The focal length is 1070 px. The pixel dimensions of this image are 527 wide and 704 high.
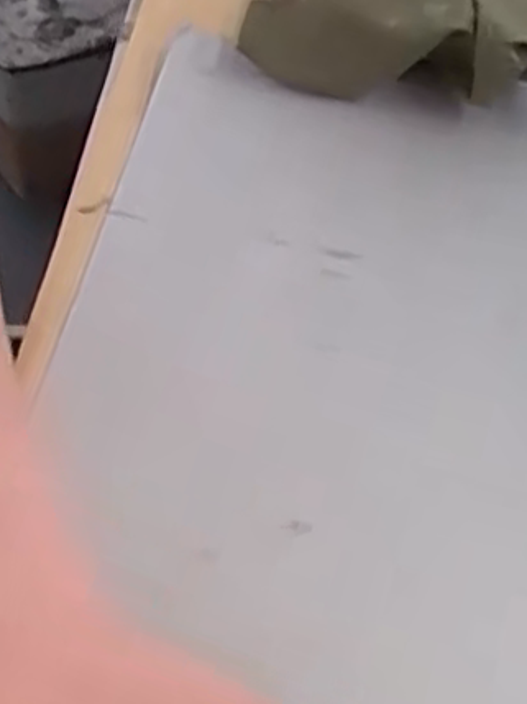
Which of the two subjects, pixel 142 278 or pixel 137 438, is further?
pixel 142 278

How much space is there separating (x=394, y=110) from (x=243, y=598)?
23.2cm

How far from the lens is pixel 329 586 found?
13.06 inches

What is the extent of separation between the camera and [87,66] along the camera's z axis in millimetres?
1300

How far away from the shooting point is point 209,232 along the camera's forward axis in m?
0.416

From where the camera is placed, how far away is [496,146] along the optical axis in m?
0.451

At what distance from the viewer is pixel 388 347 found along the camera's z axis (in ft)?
1.291

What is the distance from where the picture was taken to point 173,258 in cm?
41.1

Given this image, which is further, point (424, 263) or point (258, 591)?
point (424, 263)

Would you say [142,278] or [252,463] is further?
[142,278]

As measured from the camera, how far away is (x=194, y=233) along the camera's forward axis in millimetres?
416

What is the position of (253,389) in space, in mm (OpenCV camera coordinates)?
(-4, 13, 387)

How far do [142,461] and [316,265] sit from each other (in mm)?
115

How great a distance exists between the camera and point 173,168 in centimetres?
43.6

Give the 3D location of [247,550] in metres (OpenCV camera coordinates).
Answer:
(-0.005, 0.059, 0.333)

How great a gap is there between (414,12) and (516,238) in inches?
4.15

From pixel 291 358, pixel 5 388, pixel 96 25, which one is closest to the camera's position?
pixel 5 388

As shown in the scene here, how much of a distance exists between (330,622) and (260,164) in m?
0.191

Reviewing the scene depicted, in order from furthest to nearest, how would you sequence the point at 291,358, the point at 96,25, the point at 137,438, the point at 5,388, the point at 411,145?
the point at 96,25, the point at 411,145, the point at 291,358, the point at 137,438, the point at 5,388

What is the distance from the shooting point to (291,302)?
0.403 m

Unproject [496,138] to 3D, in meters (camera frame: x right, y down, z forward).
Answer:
(0.098, -0.090, 0.452)

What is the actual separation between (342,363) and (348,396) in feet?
0.046

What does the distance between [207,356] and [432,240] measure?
10.2 cm
